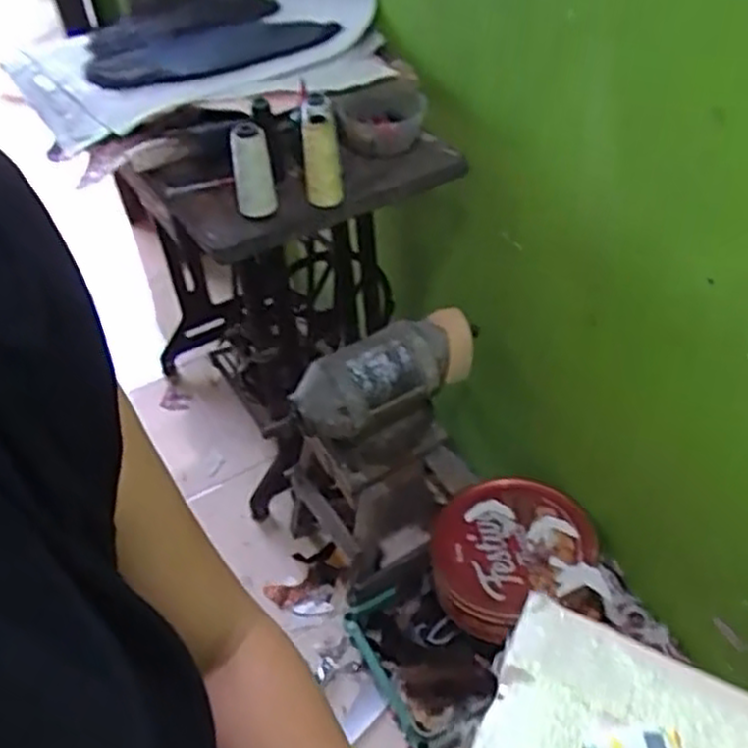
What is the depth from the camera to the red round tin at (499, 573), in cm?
126.5
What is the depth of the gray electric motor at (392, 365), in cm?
115.1
